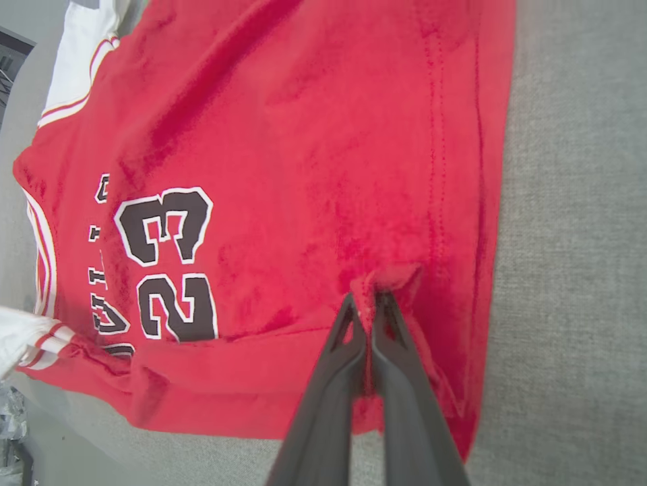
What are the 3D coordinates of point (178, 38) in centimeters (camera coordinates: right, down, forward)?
(-7.9, -11.3, 19.1)

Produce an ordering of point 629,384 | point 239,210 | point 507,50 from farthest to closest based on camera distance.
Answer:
1. point 239,210
2. point 507,50
3. point 629,384

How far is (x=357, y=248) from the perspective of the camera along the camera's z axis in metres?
0.124

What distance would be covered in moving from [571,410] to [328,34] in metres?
0.156

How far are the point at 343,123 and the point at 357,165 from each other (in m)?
0.018

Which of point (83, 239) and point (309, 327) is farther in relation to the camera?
point (83, 239)

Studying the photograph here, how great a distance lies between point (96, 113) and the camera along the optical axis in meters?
0.247

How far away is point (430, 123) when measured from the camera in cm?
11.3

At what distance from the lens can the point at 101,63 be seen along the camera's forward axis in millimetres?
255

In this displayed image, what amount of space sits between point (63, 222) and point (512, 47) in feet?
1.052

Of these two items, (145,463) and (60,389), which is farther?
(60,389)

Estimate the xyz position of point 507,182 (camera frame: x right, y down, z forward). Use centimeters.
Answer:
(5.9, -1.9, 10.1)

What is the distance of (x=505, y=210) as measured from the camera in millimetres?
101

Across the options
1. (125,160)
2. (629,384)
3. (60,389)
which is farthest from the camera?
(60,389)

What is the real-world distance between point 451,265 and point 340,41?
0.319 ft

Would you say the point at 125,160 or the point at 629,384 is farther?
the point at 125,160

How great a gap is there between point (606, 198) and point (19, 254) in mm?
493

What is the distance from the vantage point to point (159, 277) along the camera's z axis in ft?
0.640

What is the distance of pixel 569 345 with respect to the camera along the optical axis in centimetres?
8.9

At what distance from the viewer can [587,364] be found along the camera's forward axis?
87mm

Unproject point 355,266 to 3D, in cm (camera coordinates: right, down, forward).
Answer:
(1.2, 0.9, 12.3)

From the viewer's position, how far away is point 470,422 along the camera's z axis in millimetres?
104

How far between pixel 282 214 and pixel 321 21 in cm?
8.0
